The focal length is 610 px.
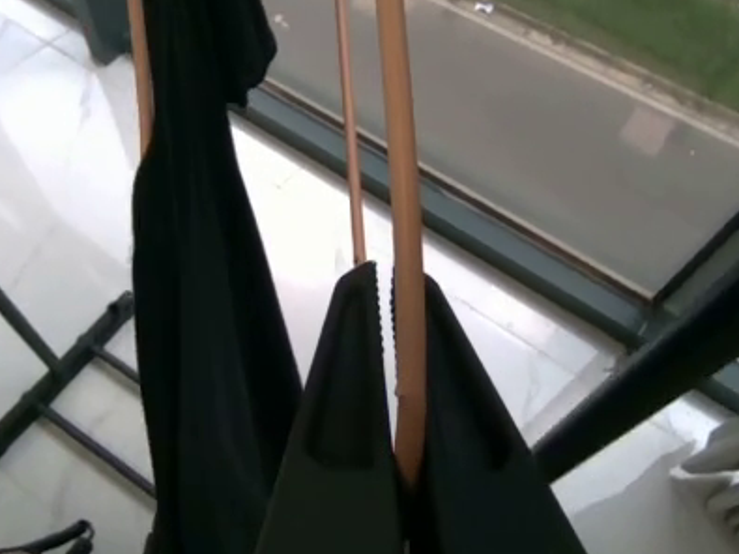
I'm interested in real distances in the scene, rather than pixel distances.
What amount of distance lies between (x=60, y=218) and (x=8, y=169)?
0.594ft

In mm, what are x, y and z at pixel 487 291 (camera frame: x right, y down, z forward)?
(246, 30, 1298)

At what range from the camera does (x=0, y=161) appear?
1256mm

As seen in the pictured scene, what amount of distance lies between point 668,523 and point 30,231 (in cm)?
137.4

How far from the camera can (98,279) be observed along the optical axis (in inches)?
46.02

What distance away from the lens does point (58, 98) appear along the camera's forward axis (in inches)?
54.48

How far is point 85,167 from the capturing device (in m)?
1.288

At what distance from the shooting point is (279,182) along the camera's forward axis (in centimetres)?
136.0

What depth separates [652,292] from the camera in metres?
1.277

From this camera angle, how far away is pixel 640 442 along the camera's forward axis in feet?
4.022

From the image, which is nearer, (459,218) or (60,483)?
(60,483)

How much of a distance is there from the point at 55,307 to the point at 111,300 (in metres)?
0.102

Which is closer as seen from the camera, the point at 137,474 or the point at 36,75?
the point at 137,474

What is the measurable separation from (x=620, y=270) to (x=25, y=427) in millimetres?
1172

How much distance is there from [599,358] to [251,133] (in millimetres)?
915

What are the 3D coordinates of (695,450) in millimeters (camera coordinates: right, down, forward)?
(643, 344, 1221)

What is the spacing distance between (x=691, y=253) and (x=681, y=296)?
8.3 centimetres

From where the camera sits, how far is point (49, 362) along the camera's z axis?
1001 millimetres

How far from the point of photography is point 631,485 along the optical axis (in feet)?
3.900

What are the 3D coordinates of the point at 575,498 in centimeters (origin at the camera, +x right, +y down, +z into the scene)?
(39.0, 42.3, 115.9)

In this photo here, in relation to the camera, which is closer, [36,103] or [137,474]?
[137,474]
